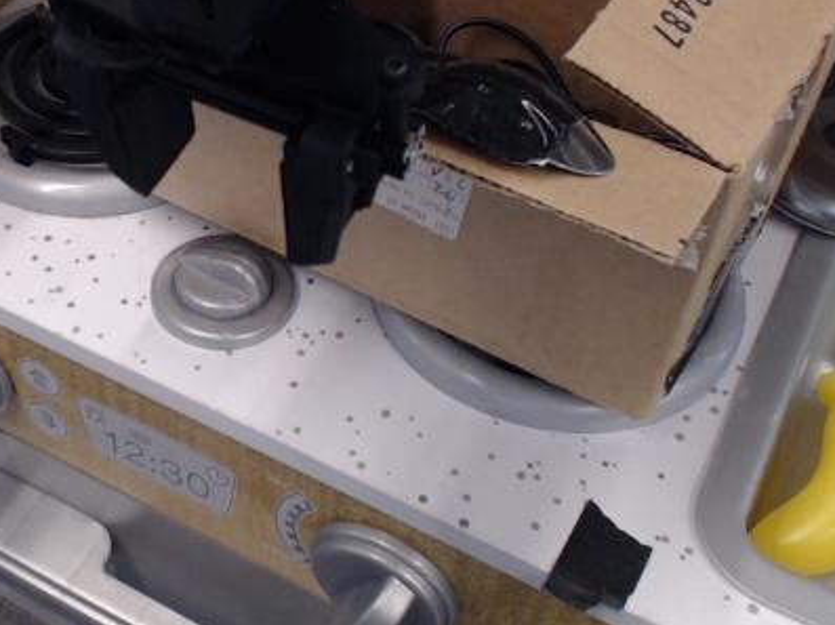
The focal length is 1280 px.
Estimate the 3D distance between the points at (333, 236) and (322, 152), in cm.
3.3
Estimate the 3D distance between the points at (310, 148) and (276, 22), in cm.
2.8
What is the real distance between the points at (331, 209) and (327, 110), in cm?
2.4
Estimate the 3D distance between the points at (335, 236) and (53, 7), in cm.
8.8
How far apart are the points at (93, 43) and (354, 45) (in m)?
0.07
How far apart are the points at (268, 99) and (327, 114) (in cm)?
1.7
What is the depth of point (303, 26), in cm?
27.4
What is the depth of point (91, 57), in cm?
29.7
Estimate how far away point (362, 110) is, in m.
0.28
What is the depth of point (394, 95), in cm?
26.0
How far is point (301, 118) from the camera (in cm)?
28.2
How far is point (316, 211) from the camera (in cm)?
29.2
